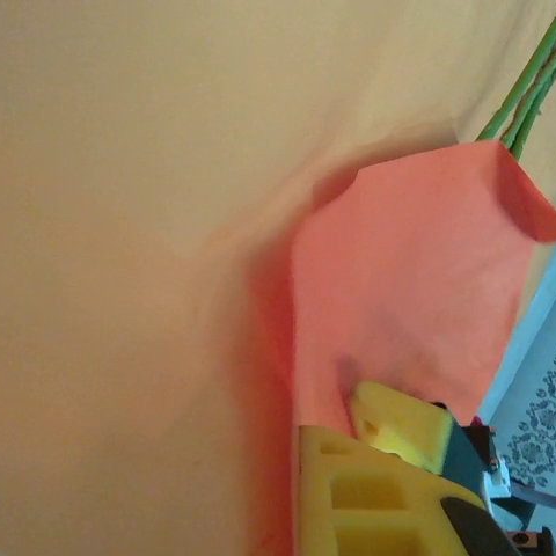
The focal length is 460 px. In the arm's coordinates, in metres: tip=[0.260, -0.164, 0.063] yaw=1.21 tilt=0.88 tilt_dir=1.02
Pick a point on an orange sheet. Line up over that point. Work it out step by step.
Orange sheet: pixel (410, 266)
Going straight down, the gripper lands at: (153, 339)
Offset right in the picture ≈ 0.114 m
Offset up in the picture ≈ -0.023 m, ignoring height (the point only appears above the landing spot because of the viewpoint)
Picture right, in the arm's axes = (cos(yaw), sin(yaw)) = (cos(1.21), sin(1.21)) = (0.353, 0.936)
Picture up, in the arm's axes = (-sin(yaw), cos(yaw)) = (-0.936, 0.353)
Move = offset right · picture right + offset up · picture up = 0.114 · (0.353, 0.936) + (-0.023) · (-0.936, 0.353) = (0.062, 0.099) m
New position = tip + move = (0.260, -0.164) + (0.062, 0.099) = (0.322, -0.065) m
Length of the move = √(0.062² + 0.099²) = 0.117 m
Already lined up (within 0.02 m)? 0.117 ≥ 0.02, so no
